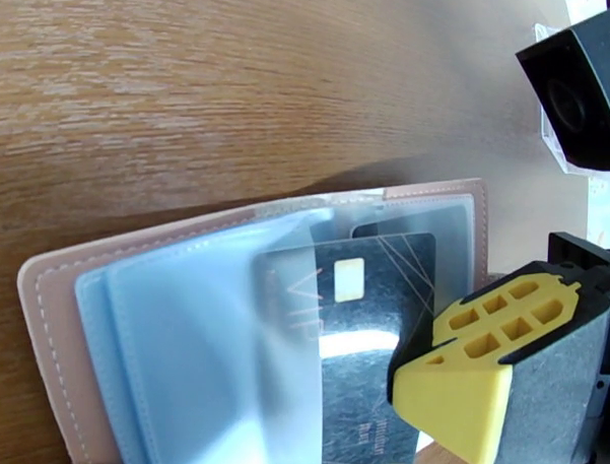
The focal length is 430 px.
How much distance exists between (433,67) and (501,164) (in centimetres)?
8.1

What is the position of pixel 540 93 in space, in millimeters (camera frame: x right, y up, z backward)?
(75, 44, -111)

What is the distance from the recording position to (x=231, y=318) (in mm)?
92

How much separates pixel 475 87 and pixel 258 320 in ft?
0.532

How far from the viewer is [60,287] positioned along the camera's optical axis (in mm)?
71

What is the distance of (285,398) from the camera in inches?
4.10

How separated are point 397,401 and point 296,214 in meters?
0.063

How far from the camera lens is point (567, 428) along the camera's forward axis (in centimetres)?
9.1

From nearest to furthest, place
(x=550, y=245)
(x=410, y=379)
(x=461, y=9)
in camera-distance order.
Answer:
(x=410, y=379)
(x=550, y=245)
(x=461, y=9)

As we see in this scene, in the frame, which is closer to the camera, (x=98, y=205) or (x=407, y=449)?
(x=98, y=205)

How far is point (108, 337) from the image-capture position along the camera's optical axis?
7.5cm

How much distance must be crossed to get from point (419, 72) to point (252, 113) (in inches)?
3.31

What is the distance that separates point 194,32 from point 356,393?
104mm

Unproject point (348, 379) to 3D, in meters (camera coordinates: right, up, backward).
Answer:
(0.013, -0.040, -0.113)

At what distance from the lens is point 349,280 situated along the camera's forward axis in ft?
0.362

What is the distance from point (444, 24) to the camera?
0.168 metres

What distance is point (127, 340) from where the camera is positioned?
0.077 meters

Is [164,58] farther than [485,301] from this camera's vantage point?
No

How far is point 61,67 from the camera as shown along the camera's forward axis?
71 millimetres

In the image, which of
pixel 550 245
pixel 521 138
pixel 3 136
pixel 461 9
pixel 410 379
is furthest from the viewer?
pixel 521 138

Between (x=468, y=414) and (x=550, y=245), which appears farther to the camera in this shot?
(x=550, y=245)

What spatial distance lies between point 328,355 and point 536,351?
0.055m

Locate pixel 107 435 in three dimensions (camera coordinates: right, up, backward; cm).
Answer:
(-4.1, -4.3, -7.6)
